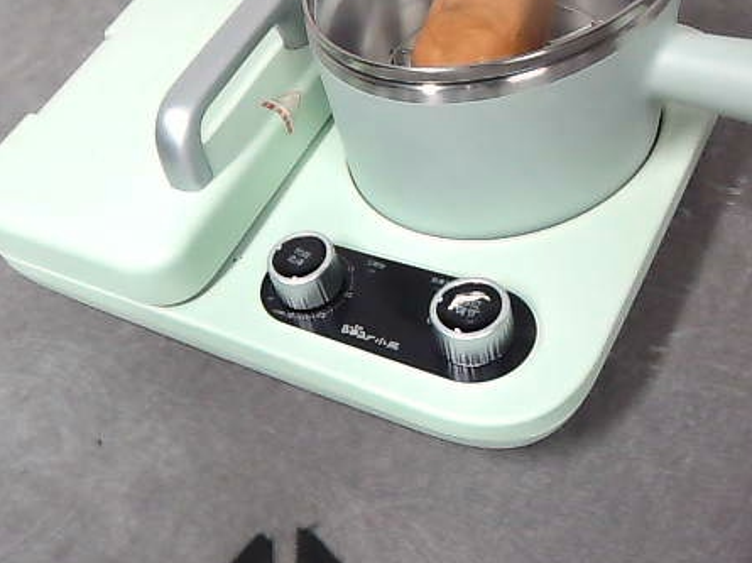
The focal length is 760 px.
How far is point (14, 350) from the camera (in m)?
0.486
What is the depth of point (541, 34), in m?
0.327
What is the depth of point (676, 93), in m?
0.304
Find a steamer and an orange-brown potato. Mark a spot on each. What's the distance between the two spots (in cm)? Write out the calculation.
Steamer: pixel (487, 132), depth ≈ 30.5 cm
Orange-brown potato: pixel (482, 16), depth ≈ 31.5 cm
Gap in the image plane ≈ 5.1 cm
Depth gap = 31.5 - 30.5 = 1.0 cm
Straight-line distance = √(gap in the image plane² + depth gap²) = √(5.1² + 1.0²) = 5.2 cm
